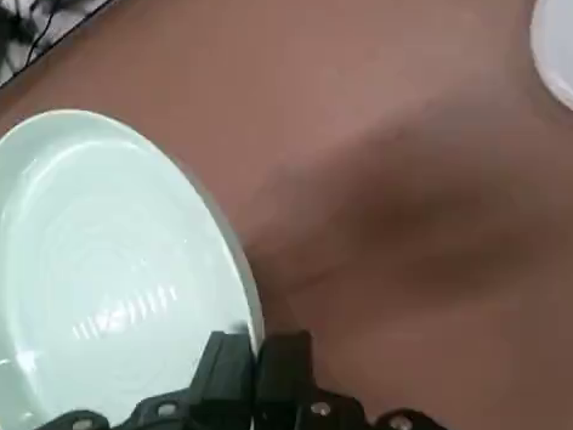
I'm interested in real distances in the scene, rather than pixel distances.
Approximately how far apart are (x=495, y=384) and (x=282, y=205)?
1.058 ft

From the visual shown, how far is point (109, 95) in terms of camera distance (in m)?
0.650

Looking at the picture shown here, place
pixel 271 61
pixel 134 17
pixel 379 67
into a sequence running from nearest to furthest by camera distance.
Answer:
pixel 379 67 → pixel 271 61 → pixel 134 17

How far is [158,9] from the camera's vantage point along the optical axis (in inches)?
23.43

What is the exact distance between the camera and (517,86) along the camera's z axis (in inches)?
18.23

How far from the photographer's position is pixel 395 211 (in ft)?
1.755

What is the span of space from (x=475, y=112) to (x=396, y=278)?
0.205 m

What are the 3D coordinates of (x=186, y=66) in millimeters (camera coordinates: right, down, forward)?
(-128, -190, 597)

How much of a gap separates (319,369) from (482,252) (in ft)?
0.842

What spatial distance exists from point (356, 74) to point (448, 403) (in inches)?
15.75

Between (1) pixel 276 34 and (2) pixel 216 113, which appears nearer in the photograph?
(1) pixel 276 34

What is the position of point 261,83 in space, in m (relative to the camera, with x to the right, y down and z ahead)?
(-0.030, -0.159, 0.564)

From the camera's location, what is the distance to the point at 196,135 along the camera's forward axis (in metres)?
0.612

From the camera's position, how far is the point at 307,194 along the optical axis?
57.1 centimetres

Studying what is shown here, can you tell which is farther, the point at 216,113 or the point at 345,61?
the point at 216,113

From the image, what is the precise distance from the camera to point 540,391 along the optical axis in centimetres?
51.5

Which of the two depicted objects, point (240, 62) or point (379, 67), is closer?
point (379, 67)

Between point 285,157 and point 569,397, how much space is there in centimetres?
41.4

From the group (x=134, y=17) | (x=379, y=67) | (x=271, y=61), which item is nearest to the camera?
(x=379, y=67)

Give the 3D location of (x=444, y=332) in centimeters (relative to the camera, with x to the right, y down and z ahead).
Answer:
(18.3, 13.5, 54.2)

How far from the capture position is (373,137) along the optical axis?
0.527 meters

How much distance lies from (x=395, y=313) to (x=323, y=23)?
34.6 centimetres

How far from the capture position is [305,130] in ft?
1.823
